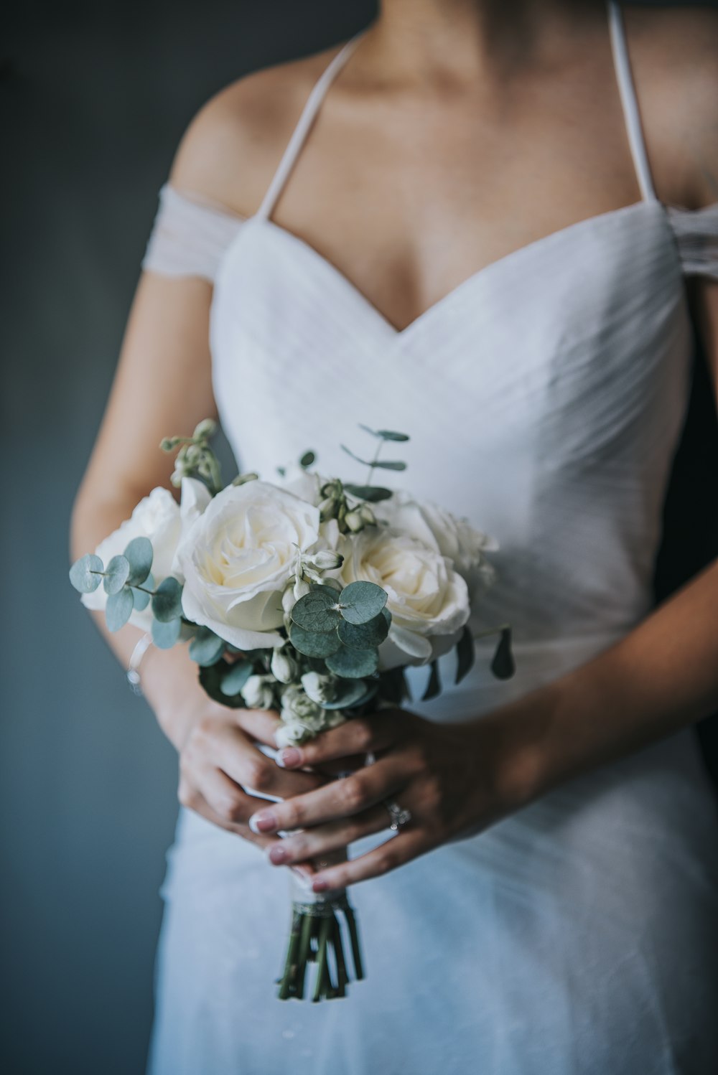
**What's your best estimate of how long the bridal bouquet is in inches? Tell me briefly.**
About 12.5 inches, I think.

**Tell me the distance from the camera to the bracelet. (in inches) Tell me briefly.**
Approximately 33.9 inches.

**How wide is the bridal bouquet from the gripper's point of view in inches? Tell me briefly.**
8.3 inches wide.

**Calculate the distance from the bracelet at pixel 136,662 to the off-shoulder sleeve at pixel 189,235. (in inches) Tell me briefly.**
Around 14.3 inches, point to point.

